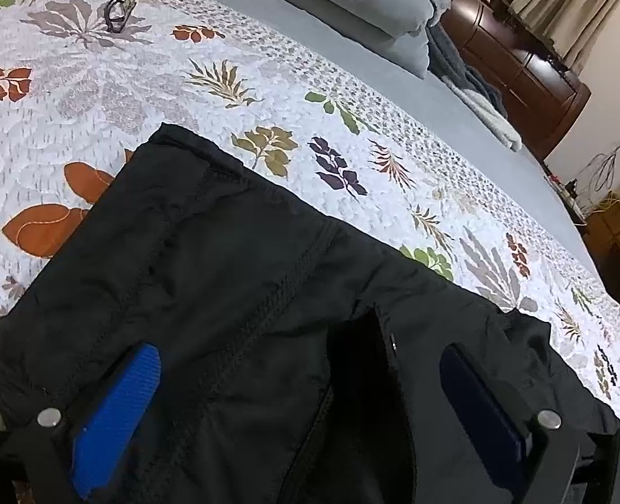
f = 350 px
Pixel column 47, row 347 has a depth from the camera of 9.3 cm.
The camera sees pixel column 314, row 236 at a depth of 17.6 cm.
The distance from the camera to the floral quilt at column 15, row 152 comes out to 13.6 cm.
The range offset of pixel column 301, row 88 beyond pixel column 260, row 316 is 29.6 cm.
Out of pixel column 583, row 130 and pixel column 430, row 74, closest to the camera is pixel column 430, row 74.
